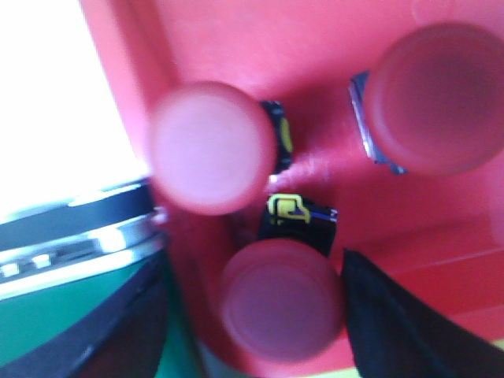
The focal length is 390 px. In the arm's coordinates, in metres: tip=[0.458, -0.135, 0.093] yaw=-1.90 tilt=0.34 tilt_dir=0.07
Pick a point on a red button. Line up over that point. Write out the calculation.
Red button: at (214, 149)
Going straight down, the gripper lands at: (259, 286)
Offset right in the picture ≈ -0.010 m
Offset up in the picture ≈ 0.041 m
Picture right, in the arm's axes = (cos(yaw), sin(yaw)) = (cos(-1.90), sin(-1.90)) = (-0.323, -0.946)
Picture up, in the arm's axes = (-sin(yaw), cos(yaw)) = (0.946, -0.323)
Move = offset right * picture right + offset up * picture up = -0.010 * (-0.323, -0.946) + 0.041 * (0.946, -0.323) = (0.042, -0.004) m
New position = tip + move = (0.458, -0.135) + (0.042, -0.004) = (0.500, -0.139) m
Length of the move = sqrt(0.042^2 + (-0.004)^2) = 0.042 m
Already lined up (within 0.02 m)? 0.042 >= 0.02, so no
